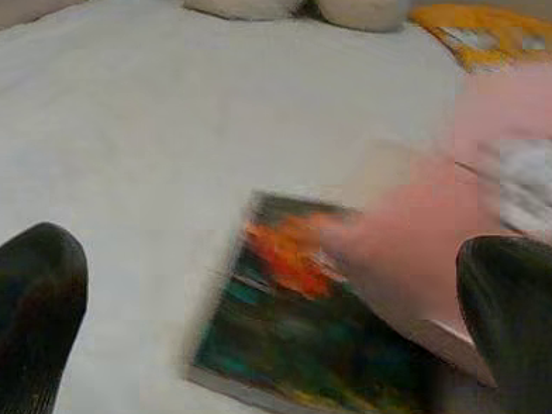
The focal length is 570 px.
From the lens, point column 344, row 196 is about 51 cm away.
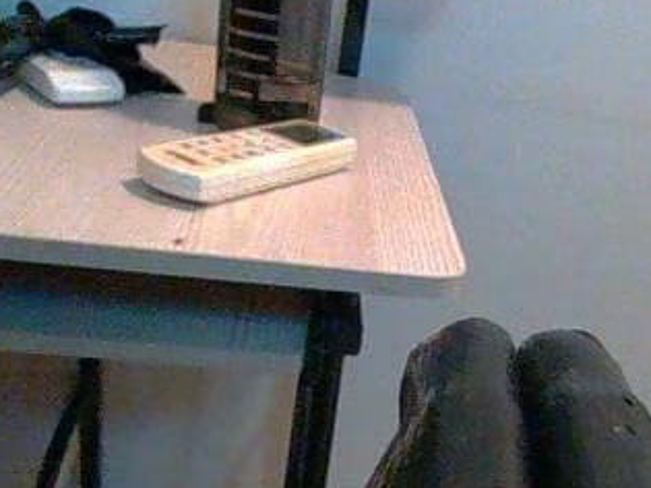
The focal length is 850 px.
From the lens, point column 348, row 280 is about 41 cm away.
